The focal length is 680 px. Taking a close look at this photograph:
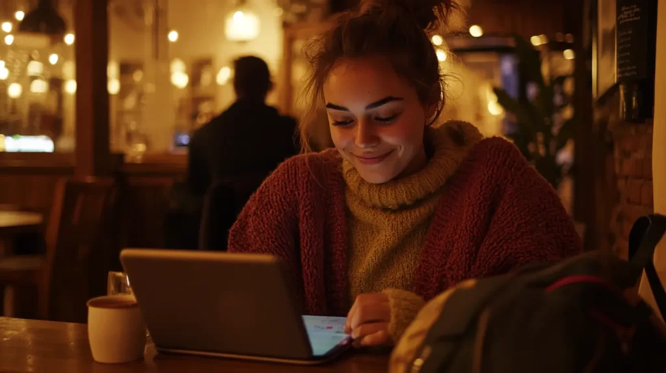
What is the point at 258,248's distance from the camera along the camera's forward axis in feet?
4.07

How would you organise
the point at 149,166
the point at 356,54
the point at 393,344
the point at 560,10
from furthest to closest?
the point at 560,10
the point at 149,166
the point at 356,54
the point at 393,344

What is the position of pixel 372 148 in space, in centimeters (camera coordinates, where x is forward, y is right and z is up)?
(116, 7, 7)

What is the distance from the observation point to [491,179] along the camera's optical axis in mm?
1185

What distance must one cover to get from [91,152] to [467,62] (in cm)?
391

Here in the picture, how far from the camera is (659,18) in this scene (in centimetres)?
126

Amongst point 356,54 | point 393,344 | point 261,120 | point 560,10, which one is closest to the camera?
point 393,344

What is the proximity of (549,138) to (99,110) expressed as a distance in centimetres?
234

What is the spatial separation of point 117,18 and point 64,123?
1335mm

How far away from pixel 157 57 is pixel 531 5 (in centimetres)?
394

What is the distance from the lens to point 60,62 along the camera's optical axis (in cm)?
538

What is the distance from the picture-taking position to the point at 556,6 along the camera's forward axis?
16.9 ft

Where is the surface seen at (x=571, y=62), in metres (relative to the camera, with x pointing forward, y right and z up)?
(4.59, 1.62, 0.84)

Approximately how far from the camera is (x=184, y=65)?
23.5ft

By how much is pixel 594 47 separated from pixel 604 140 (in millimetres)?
460

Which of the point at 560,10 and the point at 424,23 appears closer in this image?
the point at 424,23

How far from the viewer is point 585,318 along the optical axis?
0.59 meters

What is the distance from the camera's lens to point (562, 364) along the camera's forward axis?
0.57 m

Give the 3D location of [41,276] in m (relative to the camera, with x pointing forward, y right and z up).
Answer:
(2.91, -1.25, -0.39)

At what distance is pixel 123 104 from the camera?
279 inches

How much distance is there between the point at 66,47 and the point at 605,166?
14.4ft

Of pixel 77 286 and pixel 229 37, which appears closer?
pixel 77 286

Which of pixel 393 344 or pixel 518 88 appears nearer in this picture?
pixel 393 344
